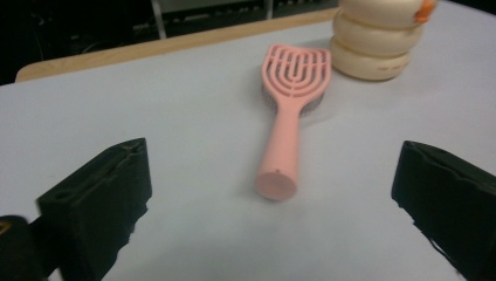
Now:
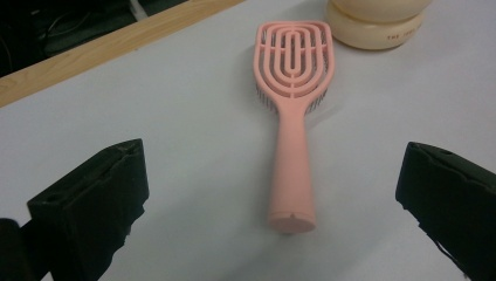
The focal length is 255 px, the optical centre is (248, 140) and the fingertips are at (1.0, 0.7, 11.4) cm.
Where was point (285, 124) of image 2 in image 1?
[282, 115]
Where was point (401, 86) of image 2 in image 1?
[388, 108]
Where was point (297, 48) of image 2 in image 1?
[301, 63]
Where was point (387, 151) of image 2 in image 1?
[372, 153]
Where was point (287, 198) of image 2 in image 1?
[274, 160]
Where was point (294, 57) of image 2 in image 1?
[297, 69]
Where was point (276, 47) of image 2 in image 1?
[283, 60]
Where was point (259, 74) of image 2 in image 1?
[265, 76]
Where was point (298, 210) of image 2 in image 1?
[283, 168]
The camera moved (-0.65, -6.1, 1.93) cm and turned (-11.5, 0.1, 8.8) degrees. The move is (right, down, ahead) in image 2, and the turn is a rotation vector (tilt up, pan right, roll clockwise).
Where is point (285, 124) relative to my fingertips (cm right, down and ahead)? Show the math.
Match in image 1: (282, 115)
Lens distortion: small
Without the rotation = (282, 115) rotated by (11.5, -0.1, -8.8) degrees = (275, 57)
Parallax in y = 57 - 124 = -67 px
Pixels from centre = 57 - 140 = -83 px
Depth = (focal length * move down - pixels from centre * move ahead) / parallax = (255 * (-6.1) - (-83) * 1.93) / (-67) = (-1555.5 - (-160.19)) / (-67) = -1395.31 / (-67) = 20.8 cm
Right of the camera = (x - centre x) * depth / focal length = (285 - 248) * 20.8 / 255 = 3.0 cm
Down from the camera = (y - centre y) * depth / focal length = (124 - 140) * 20.8 / 255 = -1.3 cm
From the fingertips = (right, down, depth) - fingertips = (3.0, -1.3, 20.8) - (1.0, 0.7, 11.4) = (2.0, -2.0, 9.4) cm
Between the fingers? no
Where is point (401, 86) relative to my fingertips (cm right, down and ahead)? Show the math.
Match in image 1: (388, 108)
Lens distortion: small
Without the rotation = (388, 108) rotated by (11.5, -0.1, -8.8) degrees = (384, 31)
Parallax in y = 31 - 86 = -55 px
Pixels from centre = 31 - 140 = -109 px
Depth = (focal length * move down - pixels from centre * move ahead) / parallax = (255 * (-6.1) - (-109) * 1.93) / (-55) = (-1555.5 - (-210.37)) / (-55) = -1345.13 / (-55) = 24.5 cm
Right of the camera ≈ 14.9 cm
Down from the camera ≈ -5.3 cm
From the fingertips = (right, down, depth) - fingertips = (14.9, -5.3, 24.5) - (1.0, 0.7, 11.4) = (13.9, -6.0, 13.1) cm
Between the fingers? no
